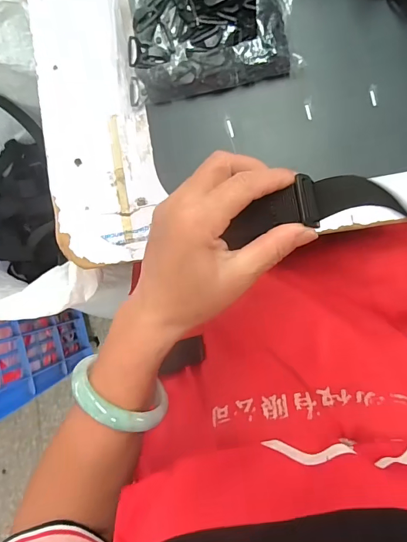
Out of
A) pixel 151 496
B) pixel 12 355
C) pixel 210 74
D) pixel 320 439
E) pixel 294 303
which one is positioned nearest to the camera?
pixel 151 496

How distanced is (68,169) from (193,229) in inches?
9.55

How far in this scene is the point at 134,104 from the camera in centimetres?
38.9

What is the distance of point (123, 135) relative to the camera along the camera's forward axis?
39.6 centimetres

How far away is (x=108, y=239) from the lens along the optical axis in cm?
39.7

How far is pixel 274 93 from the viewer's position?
37.8cm

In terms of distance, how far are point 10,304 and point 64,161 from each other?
0.205 meters

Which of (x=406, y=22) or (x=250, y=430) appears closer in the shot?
(x=250, y=430)

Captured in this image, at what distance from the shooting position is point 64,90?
0.404m

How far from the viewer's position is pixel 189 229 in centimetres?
21.9

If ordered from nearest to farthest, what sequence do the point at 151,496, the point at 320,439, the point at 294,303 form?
the point at 151,496 → the point at 320,439 → the point at 294,303

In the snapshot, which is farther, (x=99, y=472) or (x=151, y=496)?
(x=99, y=472)

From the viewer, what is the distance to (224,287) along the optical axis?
0.236m

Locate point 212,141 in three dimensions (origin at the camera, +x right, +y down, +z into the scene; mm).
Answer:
(9, -131, 384)

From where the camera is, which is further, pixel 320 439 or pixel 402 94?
pixel 402 94

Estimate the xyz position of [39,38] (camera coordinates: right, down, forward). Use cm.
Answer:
(-17.4, -24.9, 40.8)

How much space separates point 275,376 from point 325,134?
0.238 m

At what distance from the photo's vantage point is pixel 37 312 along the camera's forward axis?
49.5 centimetres

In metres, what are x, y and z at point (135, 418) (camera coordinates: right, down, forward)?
(-0.046, 0.100, 0.269)

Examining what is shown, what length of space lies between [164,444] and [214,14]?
1.372 ft

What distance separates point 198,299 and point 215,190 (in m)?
0.066

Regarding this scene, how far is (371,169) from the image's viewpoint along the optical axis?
0.368 meters

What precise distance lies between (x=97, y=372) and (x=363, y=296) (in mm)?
272
